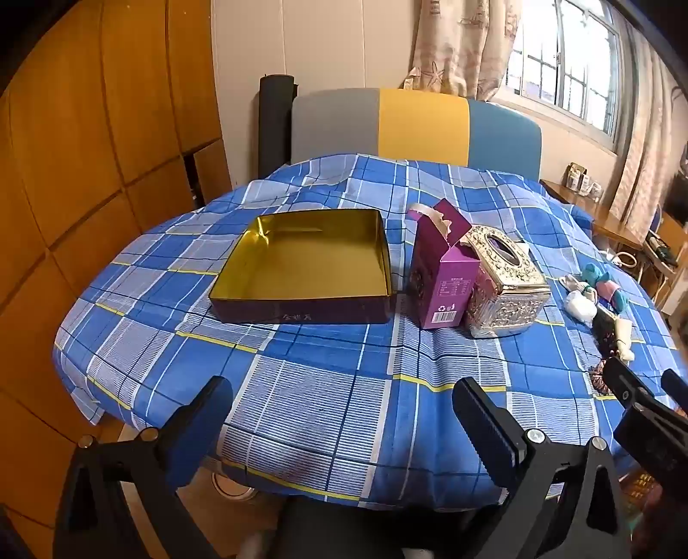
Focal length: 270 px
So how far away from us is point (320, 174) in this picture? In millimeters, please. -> Roughly 832 mm from the viewpoint.
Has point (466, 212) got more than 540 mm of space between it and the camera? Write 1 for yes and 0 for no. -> 1
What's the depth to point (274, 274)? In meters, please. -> That's 0.484 m.
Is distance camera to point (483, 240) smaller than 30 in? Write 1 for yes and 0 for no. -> 1
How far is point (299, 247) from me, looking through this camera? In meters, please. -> I'd estimate 0.544 m.
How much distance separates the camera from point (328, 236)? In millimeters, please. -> It's roughly 570 mm from the lens.
